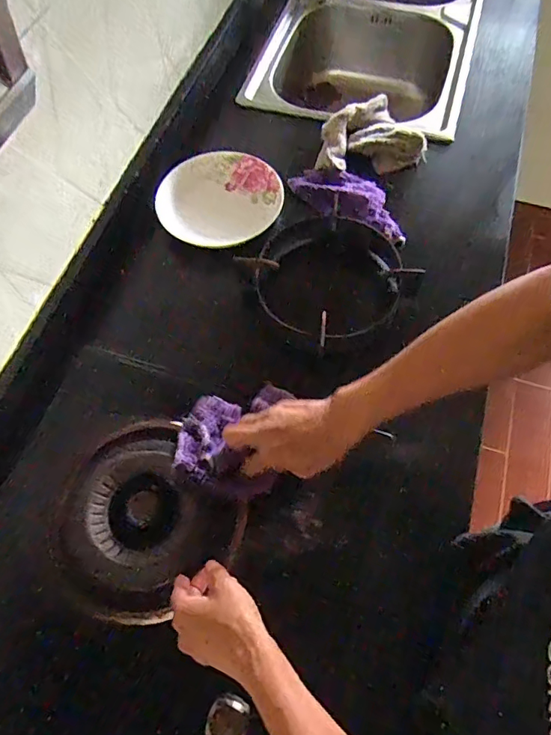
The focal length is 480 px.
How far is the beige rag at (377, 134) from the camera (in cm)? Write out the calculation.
Edges: (321, 139), (427, 139)
Real size ≈ 18.3 cm
Size in pixels = 427 - 321 = 106 px
Depth = focal length · real size / size in pixels = 480 · 18.3 / 106 = 82.9 cm
